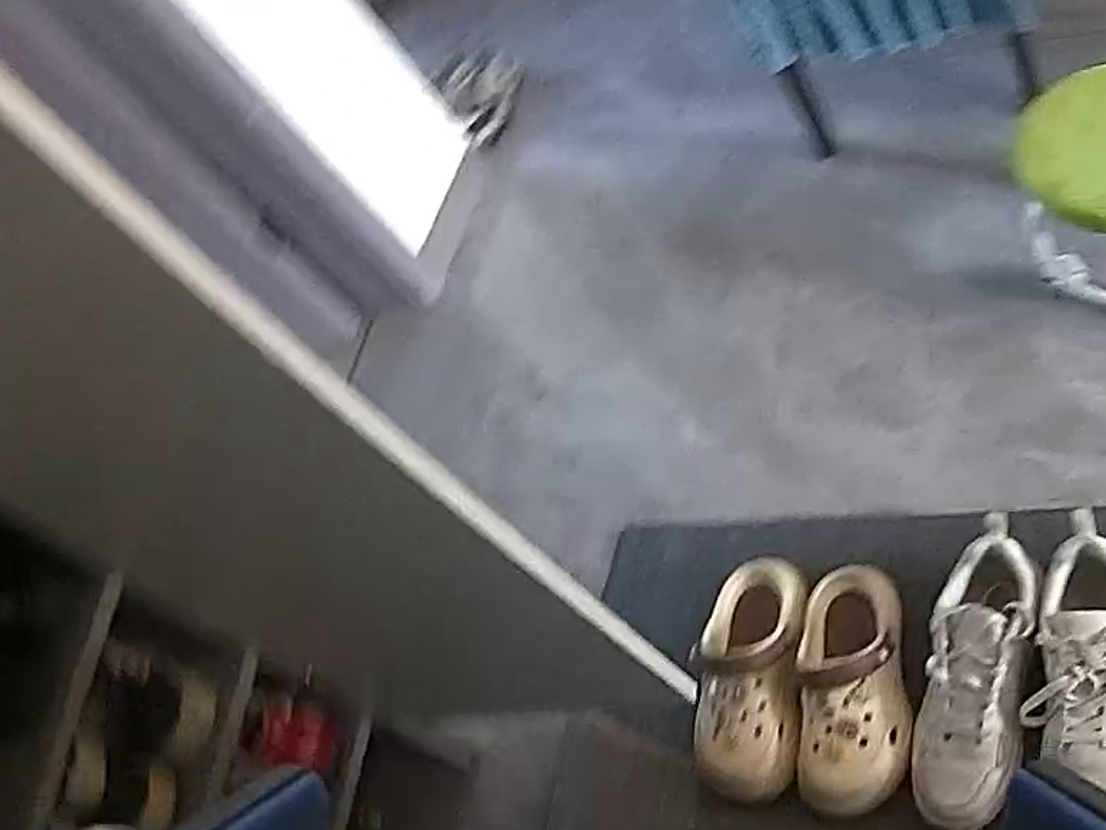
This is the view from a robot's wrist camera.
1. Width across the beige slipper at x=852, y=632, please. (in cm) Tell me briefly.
Close to 10.2 centimetres.
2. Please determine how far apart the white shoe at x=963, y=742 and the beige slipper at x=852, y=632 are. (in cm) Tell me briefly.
~19.7 centimetres
